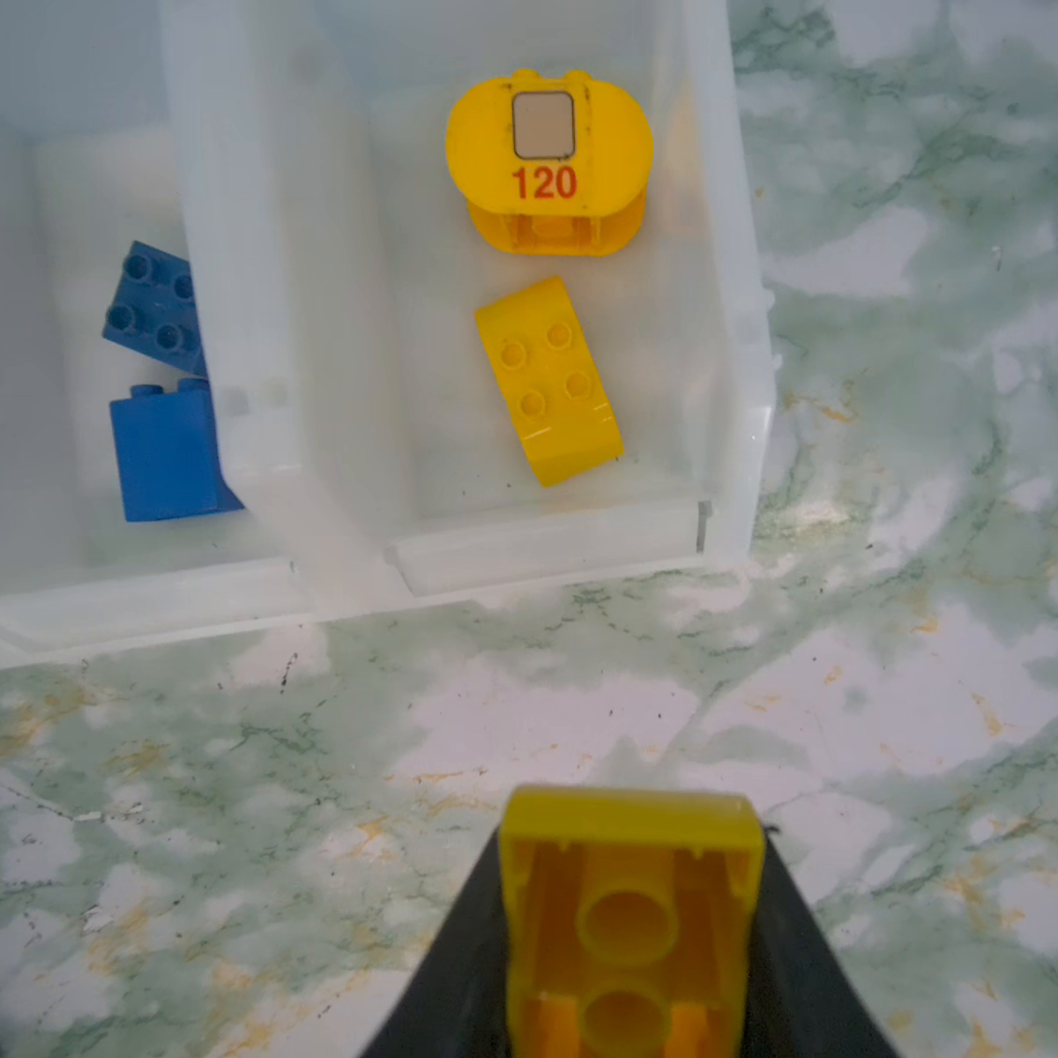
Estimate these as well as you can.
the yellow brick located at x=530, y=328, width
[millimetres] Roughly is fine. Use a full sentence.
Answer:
The breadth of the yellow brick located at x=530, y=328 is about 31 mm.
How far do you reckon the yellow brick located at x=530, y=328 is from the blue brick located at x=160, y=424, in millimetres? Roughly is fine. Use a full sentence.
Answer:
The estimated distance from the blue brick located at x=160, y=424 to the yellow brick located at x=530, y=328 is 127 mm.
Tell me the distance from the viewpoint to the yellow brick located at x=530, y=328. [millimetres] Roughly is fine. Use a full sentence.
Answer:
From the viewpoint of this photo, the yellow brick located at x=530, y=328 is 194 mm away.
